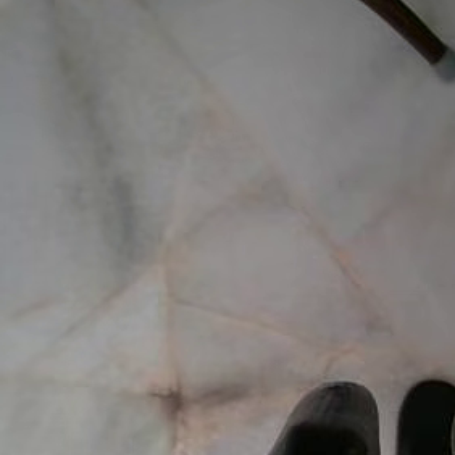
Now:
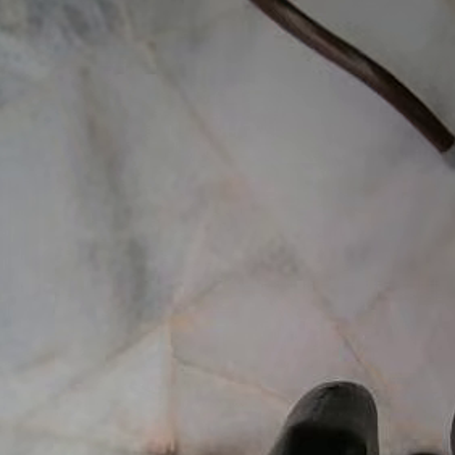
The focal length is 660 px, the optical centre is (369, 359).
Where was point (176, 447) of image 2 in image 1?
[179, 388]
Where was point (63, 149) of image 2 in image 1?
[35, 84]
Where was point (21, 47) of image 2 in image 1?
out of view
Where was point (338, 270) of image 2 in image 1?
[331, 196]
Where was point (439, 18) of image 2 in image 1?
out of view
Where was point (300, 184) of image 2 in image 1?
[286, 108]
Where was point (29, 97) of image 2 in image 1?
out of view
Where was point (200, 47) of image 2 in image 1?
out of view
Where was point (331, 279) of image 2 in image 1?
[325, 207]
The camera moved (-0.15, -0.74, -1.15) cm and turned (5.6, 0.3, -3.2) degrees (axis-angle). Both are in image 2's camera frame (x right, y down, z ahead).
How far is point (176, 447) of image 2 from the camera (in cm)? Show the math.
In image 1: (179, 388)
Lens distortion: small
Without the rotation = (179, 388) rotated by (-5.6, -0.3, 3.2) degrees = (170, 442)
Parallax in x = 170 - 176 = -6 px, too small to triangulate
Estimated depth ~ 68.0 cm
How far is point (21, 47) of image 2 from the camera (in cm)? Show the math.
In image 1: out of view, so can't triangulate
Estimated depth ~ 74.1 cm
